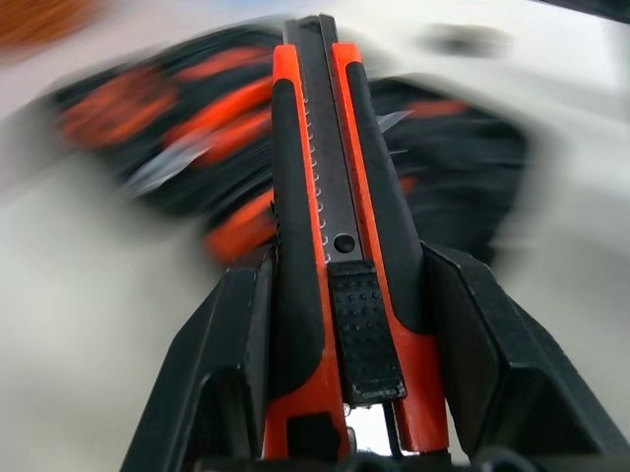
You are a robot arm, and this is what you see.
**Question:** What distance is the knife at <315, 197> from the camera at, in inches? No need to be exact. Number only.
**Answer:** 4

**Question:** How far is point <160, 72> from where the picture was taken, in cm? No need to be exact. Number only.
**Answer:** 28

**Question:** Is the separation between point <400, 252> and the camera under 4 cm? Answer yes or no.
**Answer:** No

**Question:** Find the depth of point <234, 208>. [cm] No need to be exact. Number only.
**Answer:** 21

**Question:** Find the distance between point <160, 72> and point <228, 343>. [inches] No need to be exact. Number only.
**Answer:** 11

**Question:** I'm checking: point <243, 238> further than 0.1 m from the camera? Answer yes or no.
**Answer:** Yes

